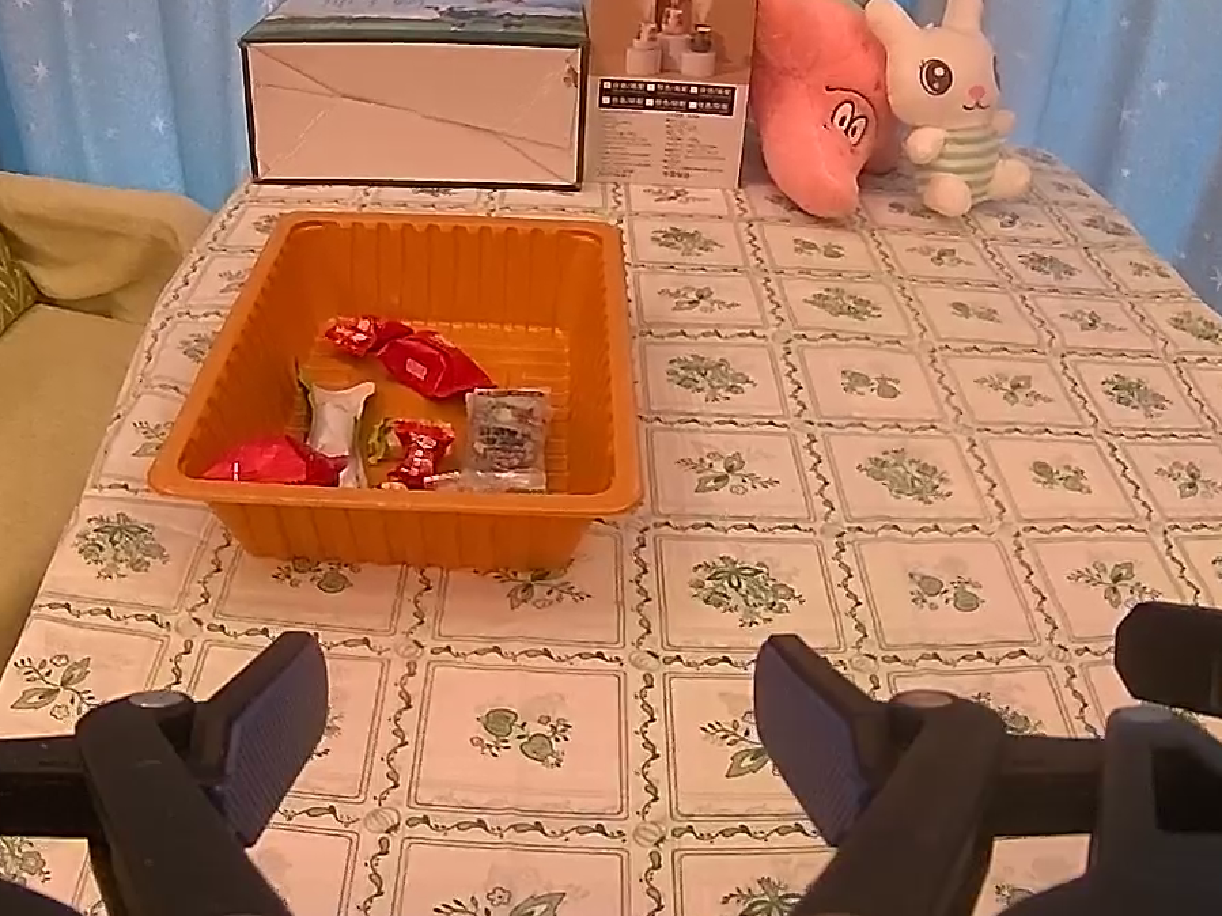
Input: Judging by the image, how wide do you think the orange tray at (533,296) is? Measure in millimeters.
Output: 213 mm
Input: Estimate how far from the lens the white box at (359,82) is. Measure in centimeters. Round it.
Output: 77 cm
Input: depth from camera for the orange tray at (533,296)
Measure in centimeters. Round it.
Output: 64 cm
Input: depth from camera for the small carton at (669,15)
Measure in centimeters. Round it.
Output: 75 cm
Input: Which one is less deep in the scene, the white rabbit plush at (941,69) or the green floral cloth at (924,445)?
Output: the green floral cloth
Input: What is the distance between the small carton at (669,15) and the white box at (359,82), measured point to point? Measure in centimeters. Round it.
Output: 25 cm
